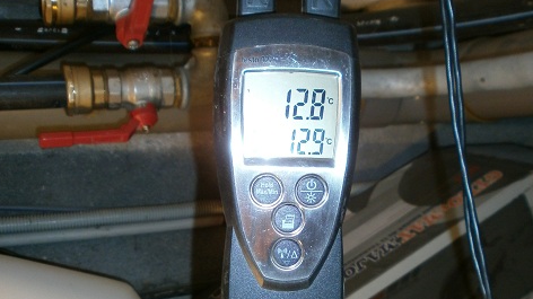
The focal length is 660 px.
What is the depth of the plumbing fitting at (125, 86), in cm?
68.0
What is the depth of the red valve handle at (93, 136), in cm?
68.0
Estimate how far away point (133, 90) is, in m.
0.655
